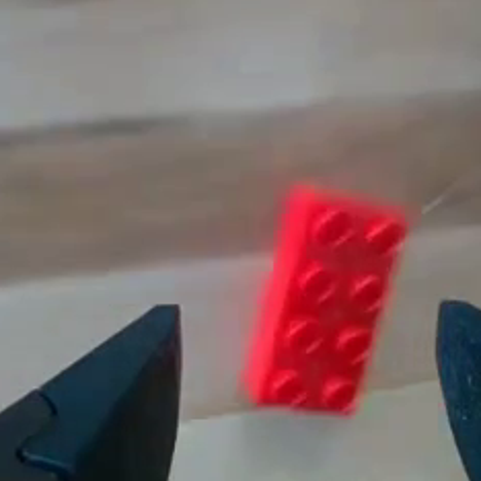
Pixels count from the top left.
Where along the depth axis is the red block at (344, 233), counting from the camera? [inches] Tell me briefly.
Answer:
The red block at (344, 233) appears at a camera distance of 7.7 in.
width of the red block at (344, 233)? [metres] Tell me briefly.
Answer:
Edge to edge, the red block at (344, 233) spans 0.035 m.
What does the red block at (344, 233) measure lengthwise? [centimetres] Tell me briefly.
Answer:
At its longest, the red block at (344, 233) measures roughly 6.4 cm.
